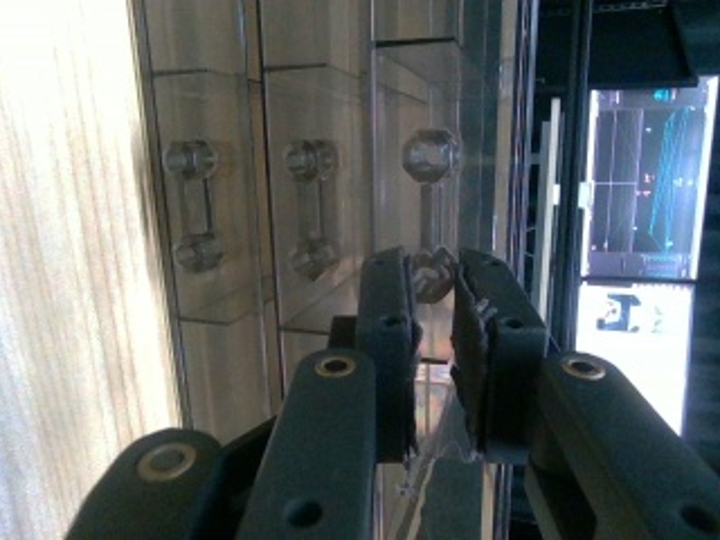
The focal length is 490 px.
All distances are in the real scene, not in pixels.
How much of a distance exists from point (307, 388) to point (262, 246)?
7.6 centimetres

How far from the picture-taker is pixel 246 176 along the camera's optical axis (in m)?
0.133

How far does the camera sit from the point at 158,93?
134 mm

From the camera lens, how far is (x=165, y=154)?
127 mm

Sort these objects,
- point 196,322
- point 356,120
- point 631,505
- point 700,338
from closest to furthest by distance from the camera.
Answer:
point 631,505, point 356,120, point 196,322, point 700,338

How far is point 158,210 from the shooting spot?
0.145m

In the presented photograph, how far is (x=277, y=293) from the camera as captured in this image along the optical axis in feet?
0.460

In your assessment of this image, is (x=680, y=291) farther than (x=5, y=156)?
Yes

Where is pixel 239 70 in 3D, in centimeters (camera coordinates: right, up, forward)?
(-3.1, 5.1, 12.6)

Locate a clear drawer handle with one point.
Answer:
(428,158)

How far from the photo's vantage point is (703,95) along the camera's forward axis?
4.939ft

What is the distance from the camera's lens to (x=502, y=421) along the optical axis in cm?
7.8

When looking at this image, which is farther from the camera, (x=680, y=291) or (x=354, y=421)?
(x=680, y=291)

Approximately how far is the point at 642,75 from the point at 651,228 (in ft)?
1.628

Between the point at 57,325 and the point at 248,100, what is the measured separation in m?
0.073

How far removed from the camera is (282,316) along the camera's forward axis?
0.464ft

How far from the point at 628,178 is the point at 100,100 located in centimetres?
176.9

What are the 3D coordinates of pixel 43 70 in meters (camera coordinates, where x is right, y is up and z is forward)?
(-0.071, 0.045, 0.113)
